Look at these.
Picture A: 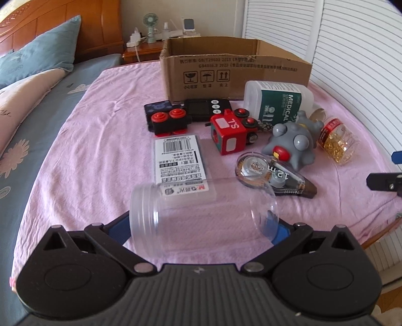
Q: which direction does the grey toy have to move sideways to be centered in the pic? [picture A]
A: left
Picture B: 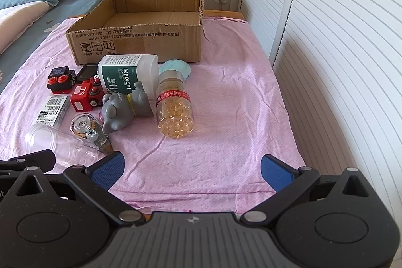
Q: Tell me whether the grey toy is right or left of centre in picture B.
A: left
